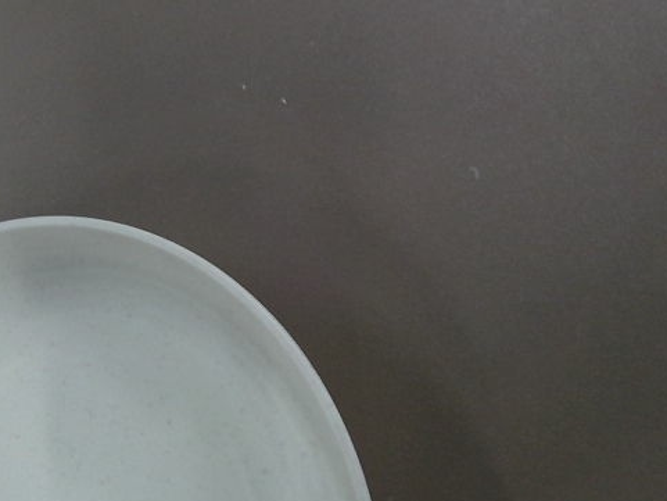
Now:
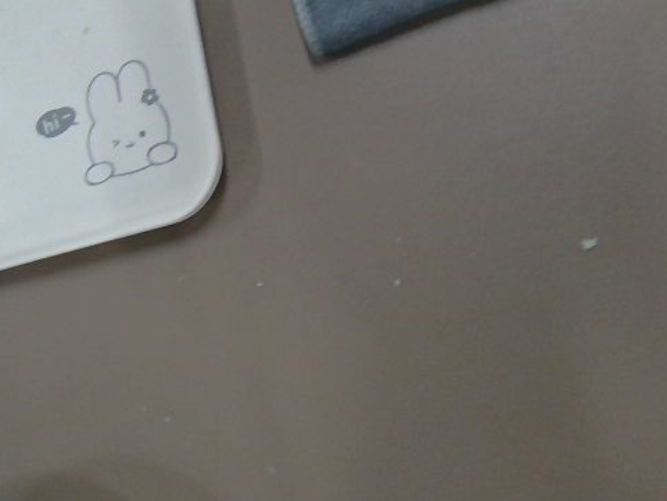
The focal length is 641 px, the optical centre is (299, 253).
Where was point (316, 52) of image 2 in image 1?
out of view
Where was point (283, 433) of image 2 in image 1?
[498, 113]
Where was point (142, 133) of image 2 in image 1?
out of view
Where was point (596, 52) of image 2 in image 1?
out of view
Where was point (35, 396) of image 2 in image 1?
[51, 79]
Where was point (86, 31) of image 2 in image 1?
out of view
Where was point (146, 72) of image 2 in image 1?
out of view
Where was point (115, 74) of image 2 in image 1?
out of view
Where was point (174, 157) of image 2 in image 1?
out of view
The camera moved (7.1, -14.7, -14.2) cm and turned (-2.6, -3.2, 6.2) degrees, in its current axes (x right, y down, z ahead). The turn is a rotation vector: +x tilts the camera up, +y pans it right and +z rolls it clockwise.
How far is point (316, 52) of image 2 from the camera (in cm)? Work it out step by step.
Match in image 1: out of view, so can't triangulate
Estimated depth: about 32.1 cm
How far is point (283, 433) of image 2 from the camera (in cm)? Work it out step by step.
Match in image 1: (498, 113)
Lens distortion: small
Without the rotation = (498, 113) rotated by (2.6, 3.2, -6.2) degrees = (522, 56)
Shift in y = 56 - 433 = -377 px
Pixels from centre = 56 - 253 = -197 px
Depth = (focal length * move down - pixels from centre * move ahead) / shift = (641 * (-14.7) - (-197) * (-14.2)) / (-377) = (-9422.7 - 2797.4) / (-377) = -12220.1 / (-377) = 32.4 cm
